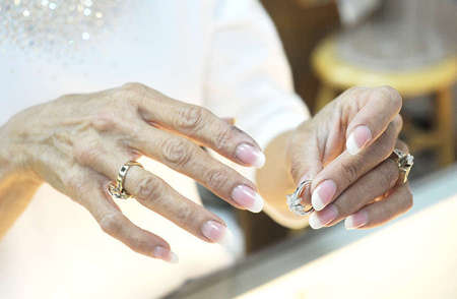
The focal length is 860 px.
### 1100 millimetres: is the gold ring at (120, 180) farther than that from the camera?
no

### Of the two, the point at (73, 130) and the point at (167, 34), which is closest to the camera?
the point at (73, 130)

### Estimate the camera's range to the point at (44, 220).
about 601 millimetres

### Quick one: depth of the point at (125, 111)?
about 483 millimetres

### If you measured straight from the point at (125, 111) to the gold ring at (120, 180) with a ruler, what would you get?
about 42 millimetres

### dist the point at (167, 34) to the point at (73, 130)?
about 170 millimetres

